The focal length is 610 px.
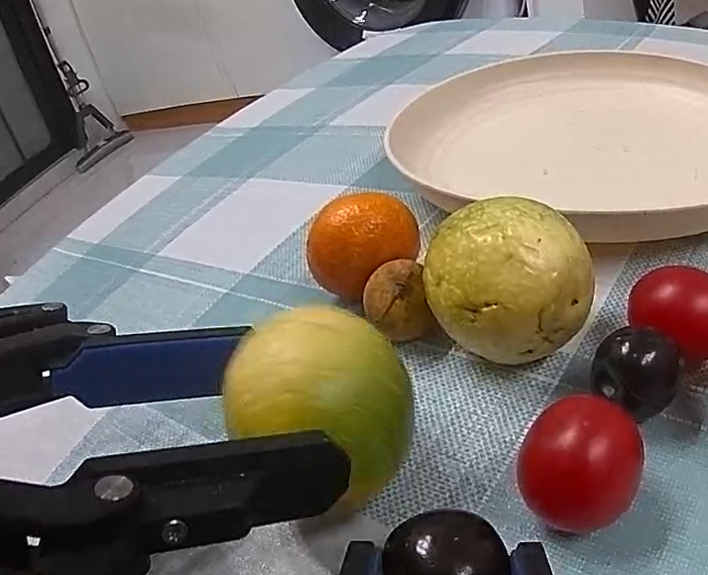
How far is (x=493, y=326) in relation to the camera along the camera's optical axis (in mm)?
156

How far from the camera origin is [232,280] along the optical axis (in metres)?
0.269

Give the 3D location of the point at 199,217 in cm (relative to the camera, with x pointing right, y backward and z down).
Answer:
(-8.8, -33.8, -4.2)

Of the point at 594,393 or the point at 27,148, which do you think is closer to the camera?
the point at 594,393

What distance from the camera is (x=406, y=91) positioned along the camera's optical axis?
1.374 feet

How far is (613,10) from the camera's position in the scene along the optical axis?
1288mm

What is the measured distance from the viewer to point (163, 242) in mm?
329

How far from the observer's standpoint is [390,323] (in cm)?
18.9

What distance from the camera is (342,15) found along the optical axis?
4.593 feet

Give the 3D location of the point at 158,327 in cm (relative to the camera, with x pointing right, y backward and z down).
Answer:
(-8.6, -25.8, 1.5)

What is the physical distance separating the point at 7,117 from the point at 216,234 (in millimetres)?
2332

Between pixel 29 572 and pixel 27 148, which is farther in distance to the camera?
pixel 27 148

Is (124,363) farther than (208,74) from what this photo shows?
No

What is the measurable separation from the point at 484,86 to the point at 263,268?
0.167 m

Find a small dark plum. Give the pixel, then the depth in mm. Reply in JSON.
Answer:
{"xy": [447, 569], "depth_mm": 101}

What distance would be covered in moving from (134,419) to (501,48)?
40.5 centimetres

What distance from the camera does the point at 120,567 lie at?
0.087 metres

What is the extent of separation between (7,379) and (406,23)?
4.401 ft
